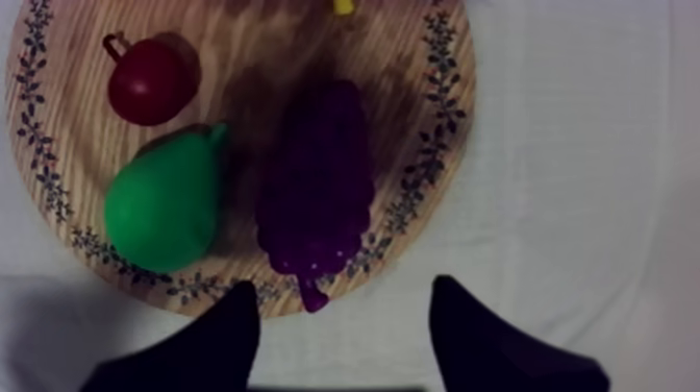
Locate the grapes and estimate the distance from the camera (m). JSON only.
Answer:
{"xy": [316, 193], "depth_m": 0.205}

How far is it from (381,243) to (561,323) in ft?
0.70

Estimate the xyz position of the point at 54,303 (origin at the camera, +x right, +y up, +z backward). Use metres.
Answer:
(-0.231, -0.081, -0.233)

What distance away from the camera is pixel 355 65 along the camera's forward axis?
0.23 meters

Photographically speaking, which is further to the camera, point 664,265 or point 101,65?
point 664,265

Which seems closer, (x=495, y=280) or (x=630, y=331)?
(x=495, y=280)

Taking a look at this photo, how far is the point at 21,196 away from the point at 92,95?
92 mm

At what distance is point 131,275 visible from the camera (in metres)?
0.23

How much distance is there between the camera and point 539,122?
26.9 centimetres

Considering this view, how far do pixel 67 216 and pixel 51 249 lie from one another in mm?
38

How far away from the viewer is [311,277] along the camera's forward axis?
0.22 m

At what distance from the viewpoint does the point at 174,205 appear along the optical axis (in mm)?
184

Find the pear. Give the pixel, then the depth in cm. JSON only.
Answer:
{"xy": [165, 201], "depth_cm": 18.1}

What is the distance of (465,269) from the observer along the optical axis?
292 millimetres

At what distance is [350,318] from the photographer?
28.5 centimetres

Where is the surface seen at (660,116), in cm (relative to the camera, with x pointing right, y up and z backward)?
(27.6, 7.4, -29.3)

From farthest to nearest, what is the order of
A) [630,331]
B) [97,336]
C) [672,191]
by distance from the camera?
[630,331], [672,191], [97,336]

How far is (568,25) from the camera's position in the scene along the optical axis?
25.0 cm

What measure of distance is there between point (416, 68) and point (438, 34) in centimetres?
2.6
